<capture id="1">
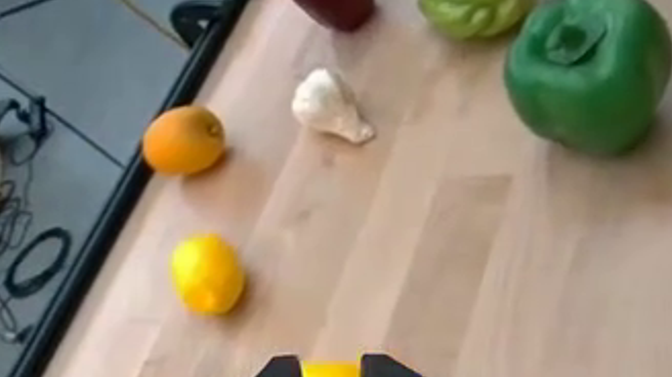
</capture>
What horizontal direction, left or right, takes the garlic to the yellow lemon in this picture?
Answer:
Left
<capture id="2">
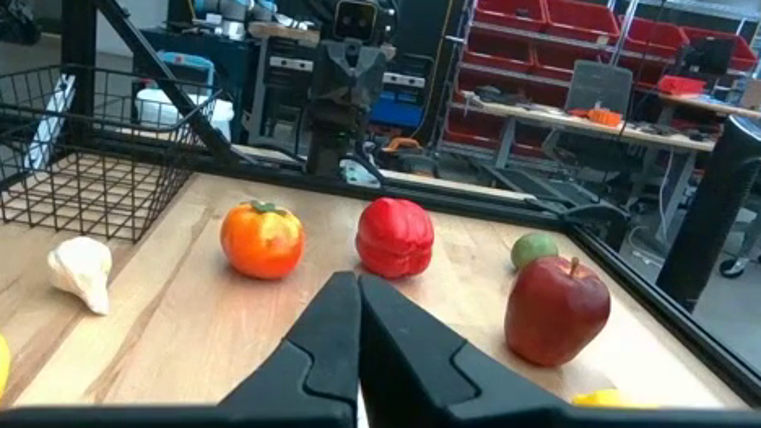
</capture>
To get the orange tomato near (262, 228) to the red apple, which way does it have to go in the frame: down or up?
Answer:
Down
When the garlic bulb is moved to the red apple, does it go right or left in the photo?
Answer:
Right
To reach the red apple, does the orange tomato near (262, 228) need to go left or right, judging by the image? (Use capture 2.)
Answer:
Right
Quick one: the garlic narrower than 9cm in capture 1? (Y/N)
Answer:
Y
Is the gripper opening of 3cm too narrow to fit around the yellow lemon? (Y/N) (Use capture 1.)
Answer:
Y
